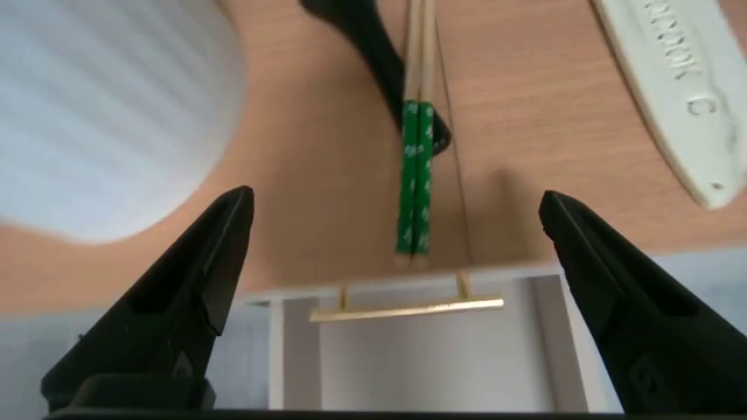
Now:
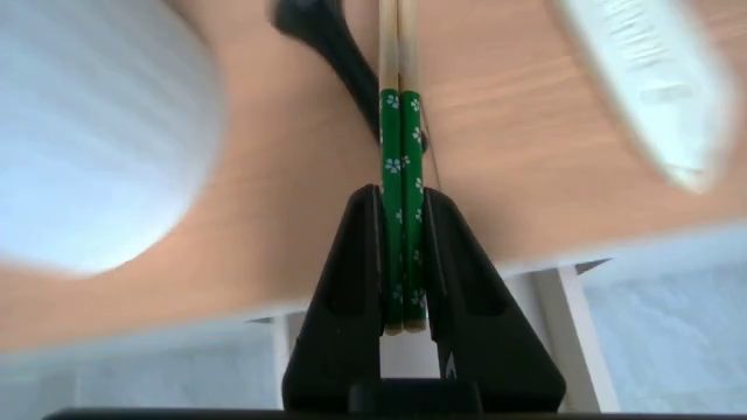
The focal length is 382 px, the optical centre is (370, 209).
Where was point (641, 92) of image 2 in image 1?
[668, 104]
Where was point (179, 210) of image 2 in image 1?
[190, 186]
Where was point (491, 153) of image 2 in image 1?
[515, 153]
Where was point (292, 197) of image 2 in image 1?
[307, 182]
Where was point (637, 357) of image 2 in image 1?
hidden
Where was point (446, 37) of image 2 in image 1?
[476, 32]
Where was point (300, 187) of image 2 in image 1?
[316, 172]
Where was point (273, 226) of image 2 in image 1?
[286, 210]
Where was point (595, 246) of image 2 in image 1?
hidden
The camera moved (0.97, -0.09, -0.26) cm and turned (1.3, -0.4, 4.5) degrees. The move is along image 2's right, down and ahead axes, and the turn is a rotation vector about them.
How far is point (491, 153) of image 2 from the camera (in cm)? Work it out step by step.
Match in image 1: (515, 153)
Lens distortion: small
Corrected for the turn = (515, 153) rotated by (-1.3, 0.4, -4.5) degrees = (513, 150)
Parallax in x = 513 − 491 = 22 px
Pixels from centre = 513 − 370 = 143 px
Depth = (focal length × move right − pixels from centre × move ahead) / parallax = (382 × 0.97 − 143 × (-0.26)) / 22 = (370.54 − (-37.18)) / 22 = 407.72 / 22 = 18.5 cm
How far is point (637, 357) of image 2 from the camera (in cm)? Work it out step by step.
Match in image 1: hidden, so can't triangulate
Depth ≈ 75.9 cm
